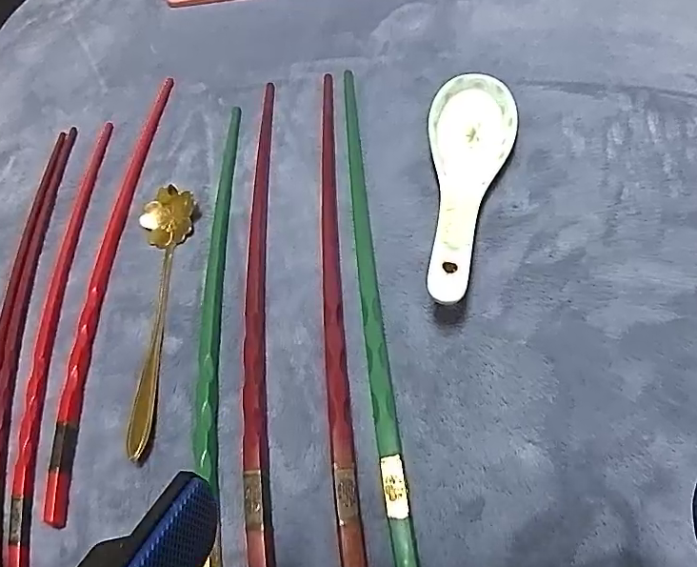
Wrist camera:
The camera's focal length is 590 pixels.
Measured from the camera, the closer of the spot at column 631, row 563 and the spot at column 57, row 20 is the spot at column 631, row 563.
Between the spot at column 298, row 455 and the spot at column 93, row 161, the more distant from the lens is the spot at column 93, row 161.
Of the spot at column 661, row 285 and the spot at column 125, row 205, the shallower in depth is the spot at column 661, row 285.
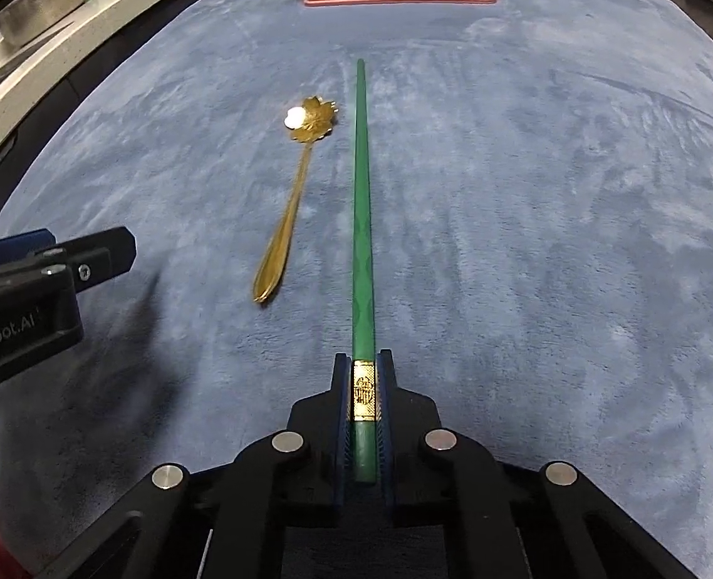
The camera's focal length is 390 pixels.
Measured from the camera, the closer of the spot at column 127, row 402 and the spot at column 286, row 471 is the spot at column 286, row 471.
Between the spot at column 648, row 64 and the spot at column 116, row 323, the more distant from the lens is the spot at column 648, row 64.
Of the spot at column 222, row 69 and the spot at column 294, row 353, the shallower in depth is the spot at column 294, row 353.
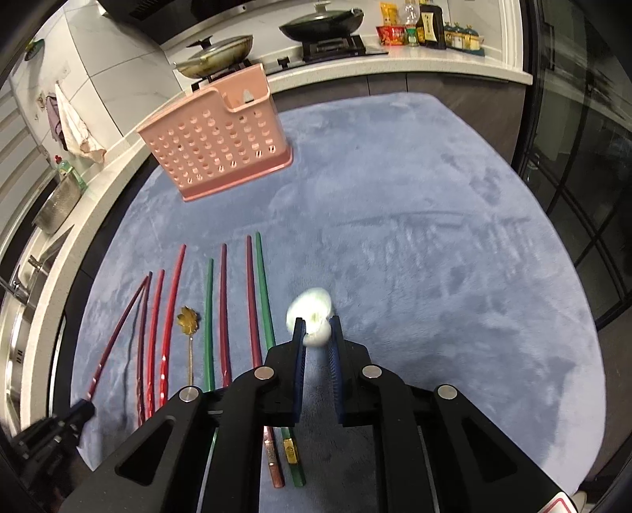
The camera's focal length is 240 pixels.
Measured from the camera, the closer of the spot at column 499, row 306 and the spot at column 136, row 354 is the spot at column 499, row 306.
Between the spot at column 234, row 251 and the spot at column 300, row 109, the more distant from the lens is the spot at column 300, row 109.
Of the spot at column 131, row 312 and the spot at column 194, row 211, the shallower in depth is the spot at column 131, row 312.
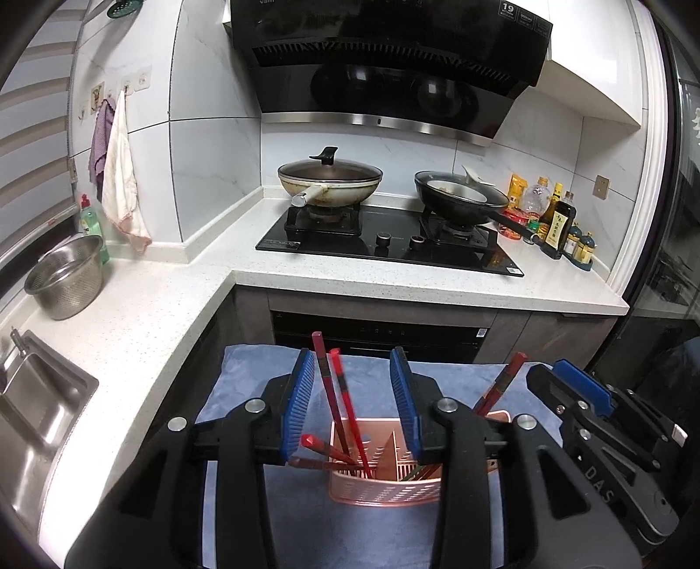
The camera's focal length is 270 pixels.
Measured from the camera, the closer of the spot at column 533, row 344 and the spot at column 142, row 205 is the spot at column 142, row 205.
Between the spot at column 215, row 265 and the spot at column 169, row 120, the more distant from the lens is the spot at column 215, row 265.
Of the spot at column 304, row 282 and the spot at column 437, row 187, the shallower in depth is the spot at column 304, row 282.
